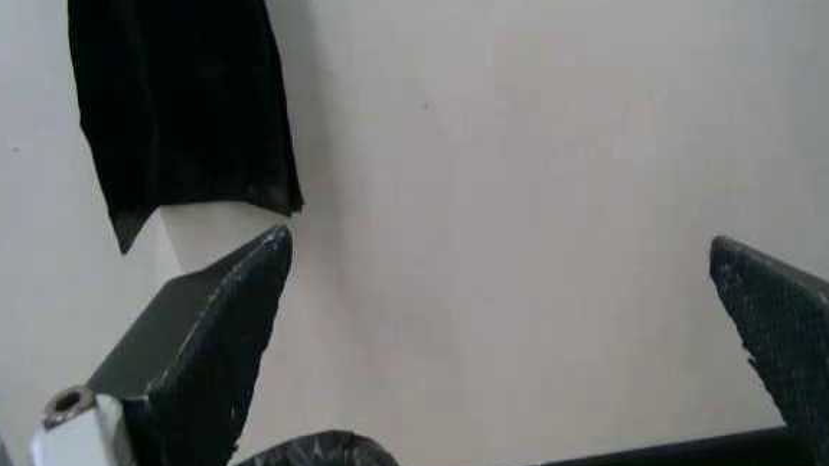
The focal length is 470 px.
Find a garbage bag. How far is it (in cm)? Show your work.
Pixel: (175, 54)
Edge pixels: (74, 67), (268, 24)
Size in the image = √((268 − 74)² + (67 − 24)²) = 199 px
Real size ≈ 17.9 cm
Distance = focal length × real size / size in the image = 470 × 17.9 / 199 = 42.3 cm
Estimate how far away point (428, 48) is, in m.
0.488
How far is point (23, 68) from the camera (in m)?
0.521
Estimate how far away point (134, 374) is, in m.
0.073
